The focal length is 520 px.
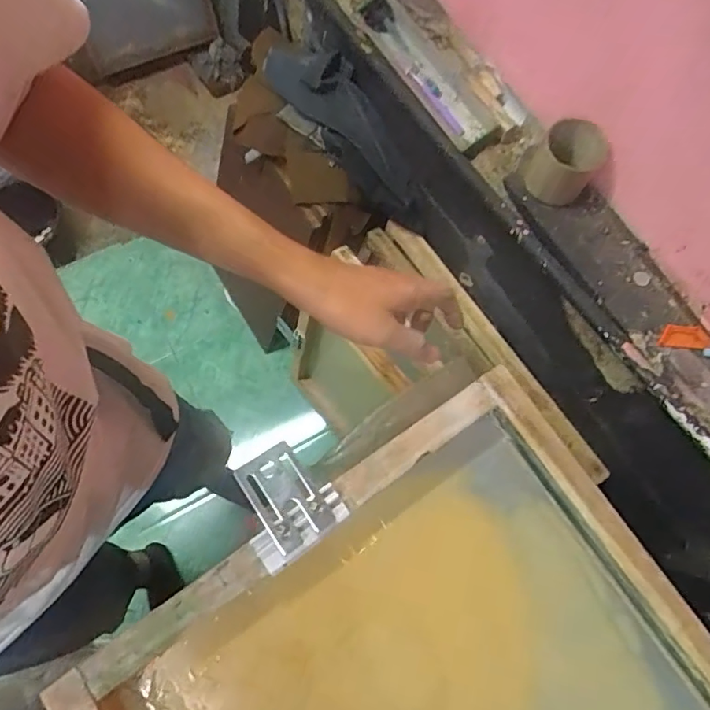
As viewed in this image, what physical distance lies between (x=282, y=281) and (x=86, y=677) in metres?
0.332

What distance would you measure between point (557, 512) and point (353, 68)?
926mm

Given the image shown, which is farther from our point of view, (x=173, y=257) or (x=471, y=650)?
(x=173, y=257)

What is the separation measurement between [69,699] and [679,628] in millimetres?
489

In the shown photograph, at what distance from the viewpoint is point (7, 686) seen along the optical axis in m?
0.737

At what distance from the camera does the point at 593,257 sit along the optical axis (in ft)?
2.533

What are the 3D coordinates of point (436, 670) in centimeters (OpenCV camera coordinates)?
(7.0, 27.0, 44.9)

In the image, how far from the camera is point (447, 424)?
1.527 ft

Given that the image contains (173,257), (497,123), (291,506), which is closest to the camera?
(291,506)

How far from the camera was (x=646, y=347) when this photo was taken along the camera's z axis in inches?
28.83

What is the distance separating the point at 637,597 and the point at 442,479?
19.0 centimetres

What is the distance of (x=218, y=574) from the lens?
1.379 ft

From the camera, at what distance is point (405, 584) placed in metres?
0.464

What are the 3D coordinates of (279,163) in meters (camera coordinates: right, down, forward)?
(-0.163, -0.412, 1.128)

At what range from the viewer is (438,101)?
0.900m

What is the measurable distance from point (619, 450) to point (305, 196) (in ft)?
2.631

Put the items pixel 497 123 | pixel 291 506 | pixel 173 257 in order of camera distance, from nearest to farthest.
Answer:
pixel 291 506, pixel 497 123, pixel 173 257

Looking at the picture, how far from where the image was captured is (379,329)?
1.317 feet

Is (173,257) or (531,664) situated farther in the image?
(173,257)

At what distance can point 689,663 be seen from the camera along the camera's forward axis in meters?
0.440

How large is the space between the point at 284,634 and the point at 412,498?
16.0 cm

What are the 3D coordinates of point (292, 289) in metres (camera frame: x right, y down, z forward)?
(-0.047, -0.050, 0.397)
